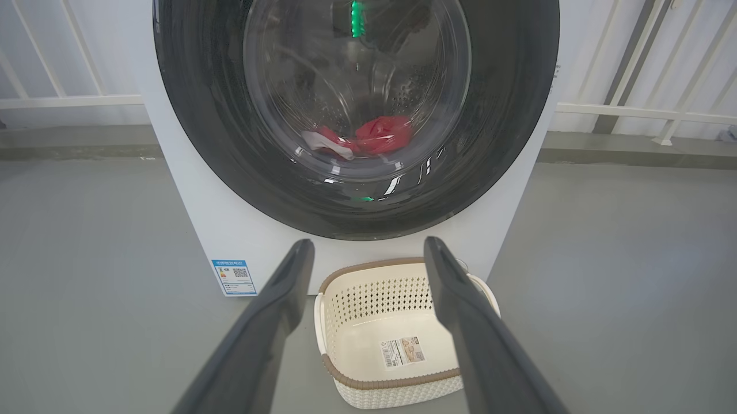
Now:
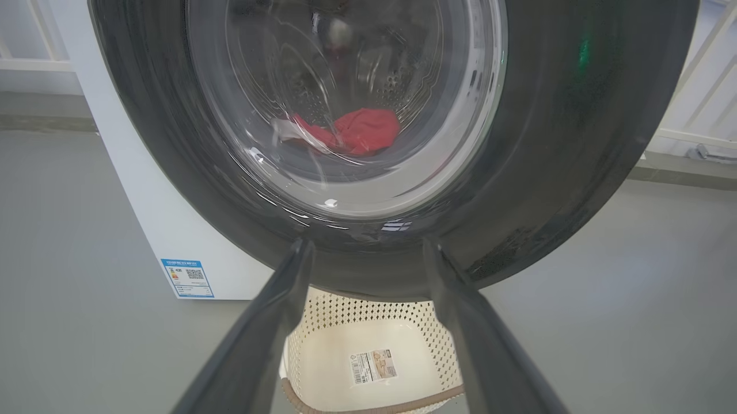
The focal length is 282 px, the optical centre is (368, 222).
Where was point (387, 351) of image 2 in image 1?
[414, 338]
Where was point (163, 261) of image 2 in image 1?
[214, 262]
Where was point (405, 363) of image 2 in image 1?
[432, 348]
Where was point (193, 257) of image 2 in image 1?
[239, 257]
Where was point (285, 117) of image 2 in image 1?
[314, 129]
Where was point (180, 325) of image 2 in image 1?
[228, 319]
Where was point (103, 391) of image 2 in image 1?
[166, 377]
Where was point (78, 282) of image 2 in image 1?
[137, 286]
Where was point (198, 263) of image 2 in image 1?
[243, 262]
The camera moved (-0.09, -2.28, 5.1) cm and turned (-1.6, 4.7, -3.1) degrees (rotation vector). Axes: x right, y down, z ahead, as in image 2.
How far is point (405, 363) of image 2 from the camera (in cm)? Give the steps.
In image 1: (432, 348)
Lens distortion: small
Corrected for the turn = (432, 348) rotated by (1.6, -4.7, 3.1) degrees = (401, 340)
Parallax in y = 340 − 363 = -23 px
Pixels from centre = 340 − 222 = 118 px
Depth = (focal length × move down − pixels from centre × move ahead) / parallax = (282 × (-2.28) − 118 × 5.1) / (-23) = (-642.96 − 601.8) / (-23) = -1244.76 / (-23) = 54.1 cm
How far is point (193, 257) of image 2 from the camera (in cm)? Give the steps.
In image 1: (239, 257)
Lens distortion: small
Corrected for the turn = (239, 257) rotated by (1.6, -4.7, 3.1) degrees = (209, 242)
Parallax in x = 209 − 193 = 16 px
Pixels from centre = 209 − 368 = -159 px
Depth = (focal length × move right − pixels from centre × move ahead) / parallax = (282 × (-0.09) − (-159) × 5.1) / 16 = (-25.38 − (-810.9)) / 16 = 785.52 / 16 = 49.1 cm
